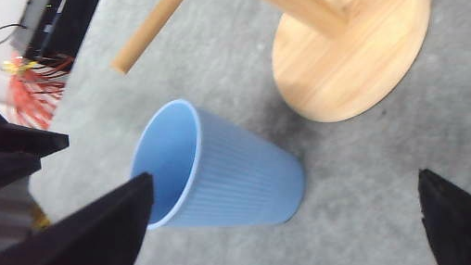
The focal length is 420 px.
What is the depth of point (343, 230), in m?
0.286
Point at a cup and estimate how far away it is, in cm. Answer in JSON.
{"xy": [219, 176], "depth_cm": 25.9}
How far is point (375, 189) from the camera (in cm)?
27.8
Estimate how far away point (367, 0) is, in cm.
32.1
